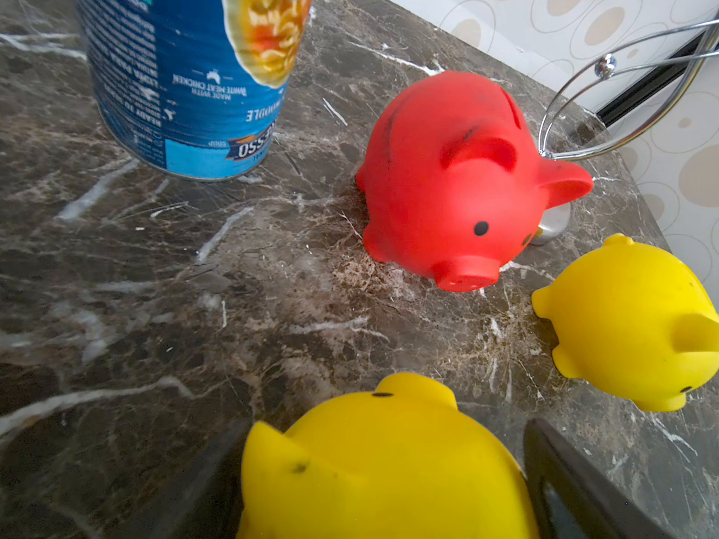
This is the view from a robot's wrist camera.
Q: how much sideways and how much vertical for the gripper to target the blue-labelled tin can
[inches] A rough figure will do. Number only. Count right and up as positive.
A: [-3, +4]
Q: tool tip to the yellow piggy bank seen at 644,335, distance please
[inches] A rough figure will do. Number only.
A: 8
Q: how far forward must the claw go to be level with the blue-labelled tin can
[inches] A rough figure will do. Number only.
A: 3
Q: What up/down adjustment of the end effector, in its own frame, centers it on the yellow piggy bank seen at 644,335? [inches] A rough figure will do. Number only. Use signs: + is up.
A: -2
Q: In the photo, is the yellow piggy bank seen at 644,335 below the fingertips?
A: no
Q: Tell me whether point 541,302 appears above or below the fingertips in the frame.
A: above
